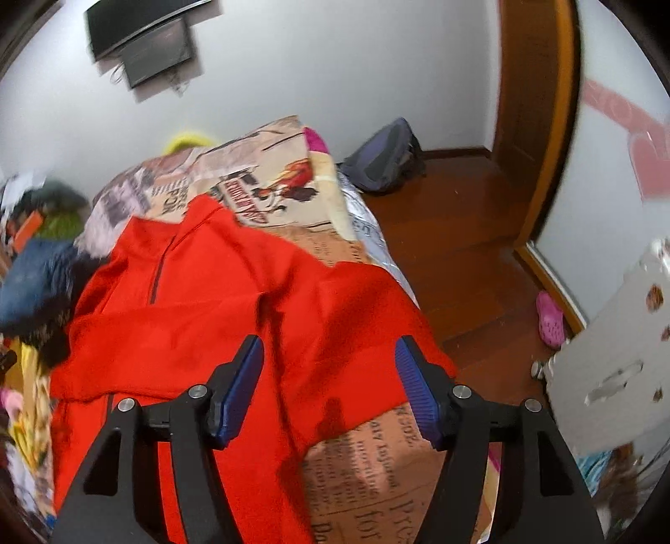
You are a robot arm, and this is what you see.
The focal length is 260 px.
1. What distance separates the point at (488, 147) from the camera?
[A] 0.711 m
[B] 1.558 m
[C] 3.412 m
B
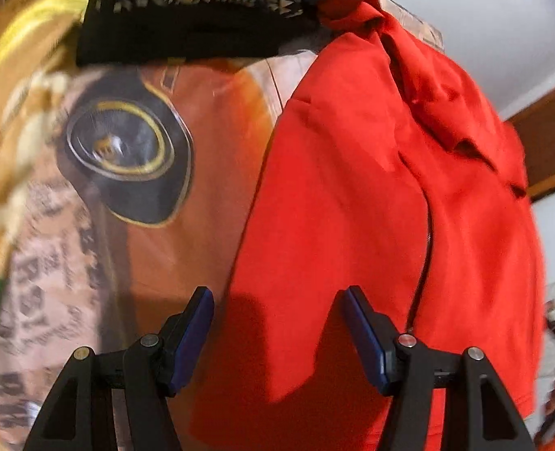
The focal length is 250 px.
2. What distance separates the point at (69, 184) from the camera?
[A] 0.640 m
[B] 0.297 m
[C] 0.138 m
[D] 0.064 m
C
